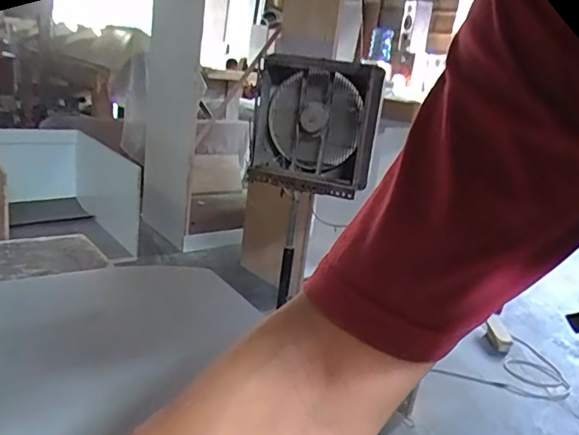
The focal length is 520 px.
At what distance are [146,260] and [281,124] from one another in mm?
1200

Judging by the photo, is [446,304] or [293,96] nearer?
[446,304]

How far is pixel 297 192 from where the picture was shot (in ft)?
5.338

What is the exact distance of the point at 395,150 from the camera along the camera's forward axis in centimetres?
269.2

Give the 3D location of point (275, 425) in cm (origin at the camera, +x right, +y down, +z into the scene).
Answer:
(-0.6, 9.6, 24.1)

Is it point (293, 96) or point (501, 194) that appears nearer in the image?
point (501, 194)

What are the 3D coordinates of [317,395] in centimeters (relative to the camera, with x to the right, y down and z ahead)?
(1.3, 8.4, 24.5)

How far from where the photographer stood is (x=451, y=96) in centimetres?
24.7

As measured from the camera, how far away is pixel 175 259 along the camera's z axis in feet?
8.921

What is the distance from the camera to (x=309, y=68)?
5.028ft

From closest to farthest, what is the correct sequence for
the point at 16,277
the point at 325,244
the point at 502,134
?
the point at 502,134 → the point at 16,277 → the point at 325,244

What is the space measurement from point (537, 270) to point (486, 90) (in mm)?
88

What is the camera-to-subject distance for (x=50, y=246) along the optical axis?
2.596 feet

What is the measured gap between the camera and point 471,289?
0.235 meters

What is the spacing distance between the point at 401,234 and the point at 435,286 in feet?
0.090

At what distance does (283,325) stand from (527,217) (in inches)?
4.91

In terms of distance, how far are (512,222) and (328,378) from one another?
0.111 meters

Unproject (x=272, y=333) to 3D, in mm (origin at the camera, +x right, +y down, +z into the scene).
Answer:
(-9, 58, 259)

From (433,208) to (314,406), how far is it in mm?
108

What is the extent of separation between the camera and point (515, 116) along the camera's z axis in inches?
8.92

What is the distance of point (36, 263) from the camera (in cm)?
73.3

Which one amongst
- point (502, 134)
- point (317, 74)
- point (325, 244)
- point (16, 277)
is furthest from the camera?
point (325, 244)

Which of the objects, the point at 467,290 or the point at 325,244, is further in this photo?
the point at 325,244
